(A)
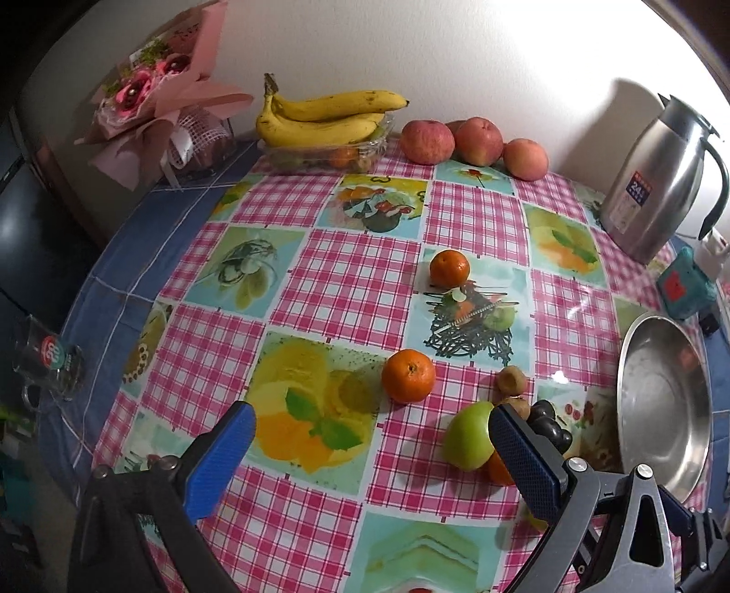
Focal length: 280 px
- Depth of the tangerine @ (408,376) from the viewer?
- roughly 7.5 in
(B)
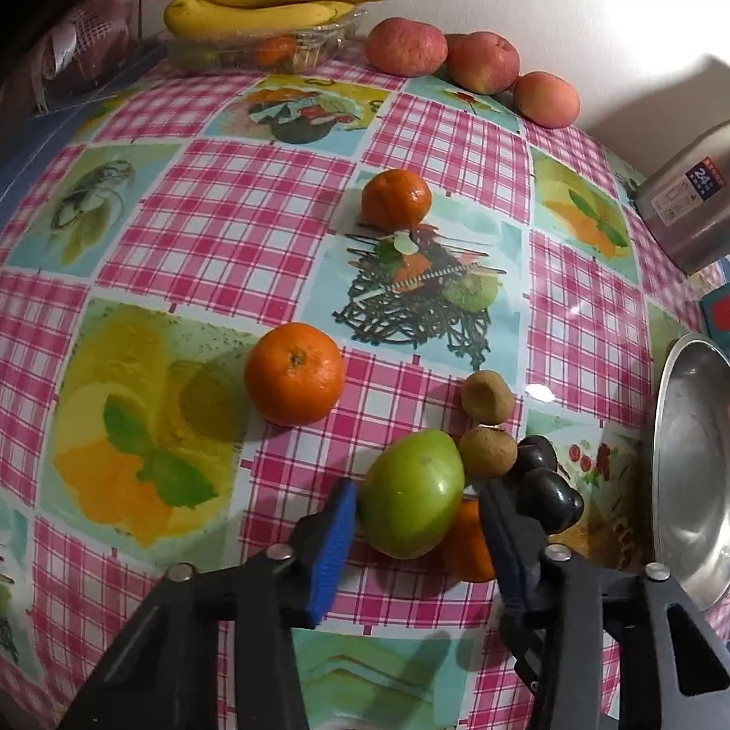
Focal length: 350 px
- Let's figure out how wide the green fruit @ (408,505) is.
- roughly 1.5 in
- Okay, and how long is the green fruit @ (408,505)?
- roughly 2.1 in
